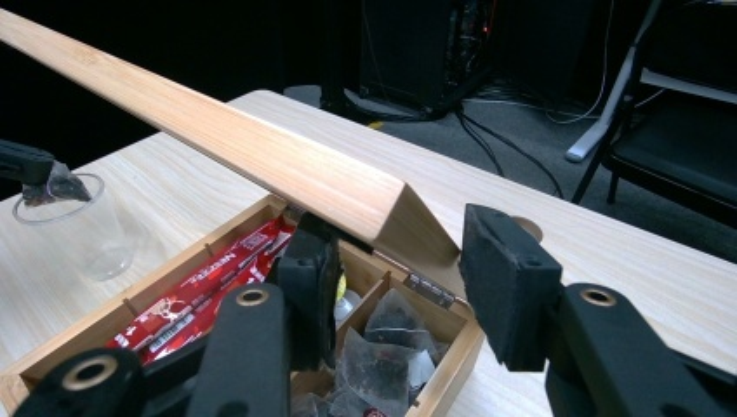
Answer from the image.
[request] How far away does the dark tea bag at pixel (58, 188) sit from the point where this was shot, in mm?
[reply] 333 mm.
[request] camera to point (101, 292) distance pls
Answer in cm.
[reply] 37.5 cm or so.
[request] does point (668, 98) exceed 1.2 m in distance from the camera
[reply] Yes
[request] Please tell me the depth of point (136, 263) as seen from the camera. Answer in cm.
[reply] Roughly 40.3 cm from the viewpoint.
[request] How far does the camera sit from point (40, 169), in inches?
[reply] About 12.6 in.
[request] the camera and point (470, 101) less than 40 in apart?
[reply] No
